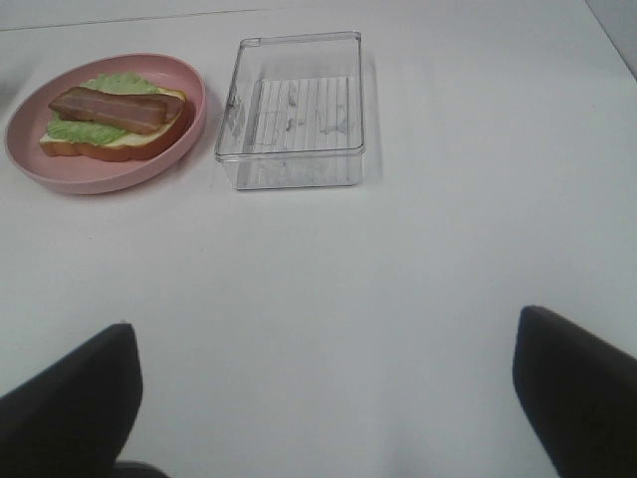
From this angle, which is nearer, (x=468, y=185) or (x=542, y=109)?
(x=468, y=185)

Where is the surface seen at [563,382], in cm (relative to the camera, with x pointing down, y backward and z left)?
(3.2, -10.0, -4.8)

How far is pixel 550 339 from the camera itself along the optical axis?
0.337ft

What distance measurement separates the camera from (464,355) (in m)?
0.345

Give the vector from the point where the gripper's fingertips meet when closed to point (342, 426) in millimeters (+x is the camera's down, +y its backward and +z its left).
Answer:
(101, -202, -15)

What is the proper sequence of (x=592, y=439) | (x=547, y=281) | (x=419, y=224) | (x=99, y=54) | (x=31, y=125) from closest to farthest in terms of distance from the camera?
1. (x=592, y=439)
2. (x=547, y=281)
3. (x=419, y=224)
4. (x=31, y=125)
5. (x=99, y=54)

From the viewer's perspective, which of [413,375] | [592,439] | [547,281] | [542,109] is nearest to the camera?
[592,439]

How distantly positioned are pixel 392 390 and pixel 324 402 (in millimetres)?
46

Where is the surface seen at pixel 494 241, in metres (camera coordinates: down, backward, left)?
(0.016, -0.402, -0.141)

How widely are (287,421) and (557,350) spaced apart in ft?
0.853

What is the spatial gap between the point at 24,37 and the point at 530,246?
2.264 feet

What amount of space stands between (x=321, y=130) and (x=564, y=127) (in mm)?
233

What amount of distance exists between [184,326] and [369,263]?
0.499ft

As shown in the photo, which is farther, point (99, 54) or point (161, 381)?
point (99, 54)

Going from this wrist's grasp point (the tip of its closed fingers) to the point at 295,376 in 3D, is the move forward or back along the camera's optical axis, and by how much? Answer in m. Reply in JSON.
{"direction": "forward", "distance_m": 0.227}

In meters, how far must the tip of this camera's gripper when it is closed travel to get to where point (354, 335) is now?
0.248

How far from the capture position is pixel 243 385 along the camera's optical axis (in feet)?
1.138

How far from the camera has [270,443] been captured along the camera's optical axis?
1.052 ft

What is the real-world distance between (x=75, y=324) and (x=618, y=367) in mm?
393

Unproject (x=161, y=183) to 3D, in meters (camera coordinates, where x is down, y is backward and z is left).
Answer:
(-0.037, -0.484, 0.152)

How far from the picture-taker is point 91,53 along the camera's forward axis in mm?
642

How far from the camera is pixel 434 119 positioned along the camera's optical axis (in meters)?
0.503

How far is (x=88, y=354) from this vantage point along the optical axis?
0.327 ft

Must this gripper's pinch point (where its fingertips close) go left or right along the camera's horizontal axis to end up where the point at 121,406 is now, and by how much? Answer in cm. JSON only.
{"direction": "left", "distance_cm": 4.3}

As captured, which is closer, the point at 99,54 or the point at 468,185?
the point at 468,185

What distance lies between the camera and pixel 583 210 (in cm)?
41.3

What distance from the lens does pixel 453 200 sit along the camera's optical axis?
1.423ft
